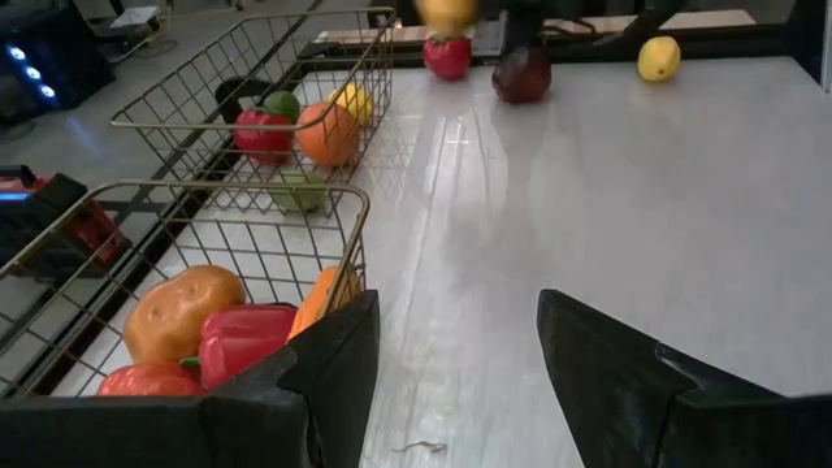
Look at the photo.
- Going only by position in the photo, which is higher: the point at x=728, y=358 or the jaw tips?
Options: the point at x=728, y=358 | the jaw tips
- the jaw tips
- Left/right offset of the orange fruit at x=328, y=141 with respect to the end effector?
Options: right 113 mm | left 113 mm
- left 113 mm
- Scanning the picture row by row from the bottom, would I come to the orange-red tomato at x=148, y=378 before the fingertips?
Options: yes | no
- yes
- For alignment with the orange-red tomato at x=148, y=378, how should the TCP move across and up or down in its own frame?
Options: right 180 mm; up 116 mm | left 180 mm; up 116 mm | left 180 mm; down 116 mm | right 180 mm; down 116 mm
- left 180 mm; down 116 mm
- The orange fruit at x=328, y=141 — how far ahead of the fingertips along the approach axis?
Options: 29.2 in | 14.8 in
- 14.8 in
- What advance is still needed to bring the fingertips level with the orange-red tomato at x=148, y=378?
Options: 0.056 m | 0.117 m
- 0.117 m
